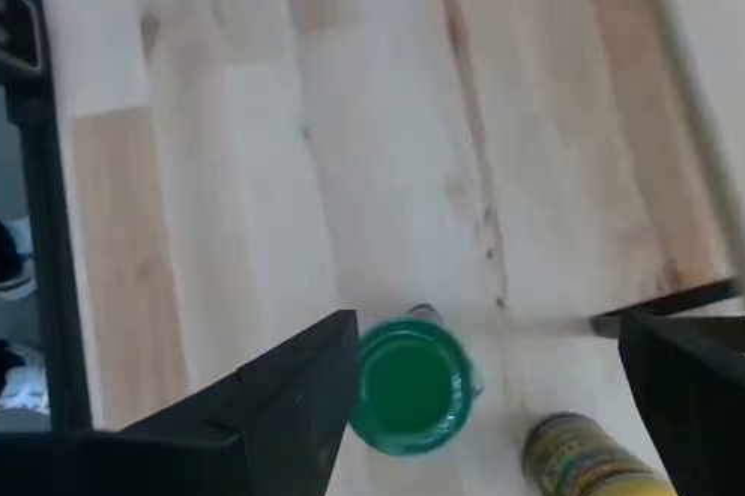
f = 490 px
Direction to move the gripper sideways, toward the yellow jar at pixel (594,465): right.
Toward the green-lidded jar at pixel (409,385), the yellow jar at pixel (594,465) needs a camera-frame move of 7.1 cm left, 4.2 cm up and 3.6 cm back.
